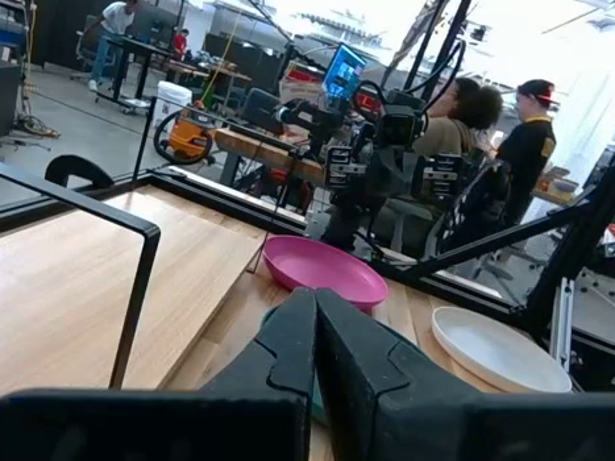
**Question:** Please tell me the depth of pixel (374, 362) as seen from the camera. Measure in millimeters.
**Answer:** About 67 mm from the camera.

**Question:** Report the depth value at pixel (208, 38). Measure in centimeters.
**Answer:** That's 506.1 cm.

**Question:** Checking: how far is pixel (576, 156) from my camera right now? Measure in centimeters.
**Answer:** Maybe 475.2 cm.

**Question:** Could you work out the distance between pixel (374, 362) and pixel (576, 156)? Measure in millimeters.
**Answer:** Best guess: 5555 mm.

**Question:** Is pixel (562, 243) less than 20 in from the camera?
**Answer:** No

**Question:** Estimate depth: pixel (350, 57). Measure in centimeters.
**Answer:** Maybe 325.2 cm.

